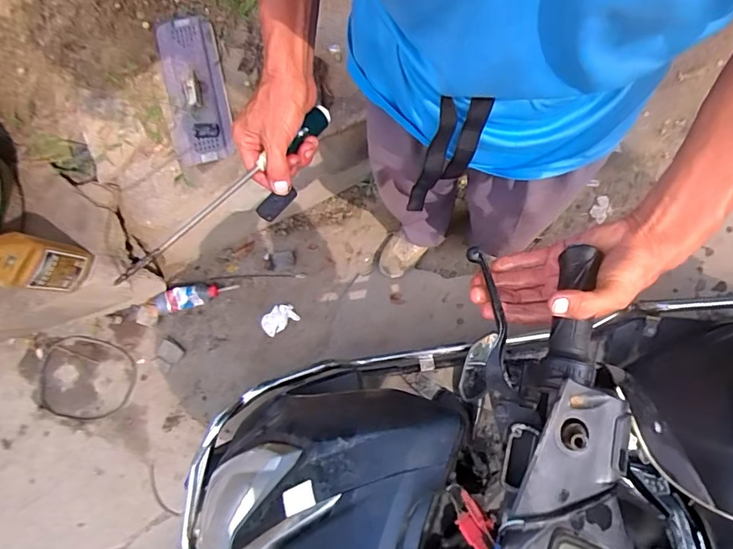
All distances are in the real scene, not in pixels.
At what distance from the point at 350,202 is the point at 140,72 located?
25.40 inches

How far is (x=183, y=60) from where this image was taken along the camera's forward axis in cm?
101.3

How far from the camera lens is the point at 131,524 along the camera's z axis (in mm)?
1324

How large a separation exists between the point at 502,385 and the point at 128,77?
39.36 inches

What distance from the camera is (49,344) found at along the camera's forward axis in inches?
55.93

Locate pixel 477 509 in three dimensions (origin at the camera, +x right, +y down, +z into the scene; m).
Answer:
(0.100, 0.209, 0.415)

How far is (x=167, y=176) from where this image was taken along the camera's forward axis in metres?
1.027

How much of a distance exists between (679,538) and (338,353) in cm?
99.2

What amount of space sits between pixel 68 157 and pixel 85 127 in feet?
0.254

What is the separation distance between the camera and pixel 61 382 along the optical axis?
1393 mm

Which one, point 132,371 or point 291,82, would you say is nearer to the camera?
point 291,82

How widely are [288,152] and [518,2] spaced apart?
313mm

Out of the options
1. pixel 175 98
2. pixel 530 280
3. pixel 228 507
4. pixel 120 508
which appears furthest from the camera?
pixel 120 508

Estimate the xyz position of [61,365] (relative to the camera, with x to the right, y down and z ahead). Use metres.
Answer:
(-0.855, 0.257, 1.403)

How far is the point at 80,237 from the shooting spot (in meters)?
0.995

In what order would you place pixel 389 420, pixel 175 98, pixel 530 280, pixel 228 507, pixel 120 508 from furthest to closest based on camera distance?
pixel 120 508 → pixel 175 98 → pixel 228 507 → pixel 389 420 → pixel 530 280

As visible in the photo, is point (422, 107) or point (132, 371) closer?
point (422, 107)

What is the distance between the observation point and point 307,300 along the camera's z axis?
4.711 ft

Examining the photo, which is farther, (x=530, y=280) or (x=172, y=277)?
(x=172, y=277)

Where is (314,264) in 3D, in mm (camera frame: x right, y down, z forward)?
(-153, -30, 1453)

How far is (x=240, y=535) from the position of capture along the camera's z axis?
0.640 meters

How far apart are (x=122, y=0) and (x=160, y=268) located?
0.676m

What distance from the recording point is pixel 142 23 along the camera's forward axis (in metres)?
1.044
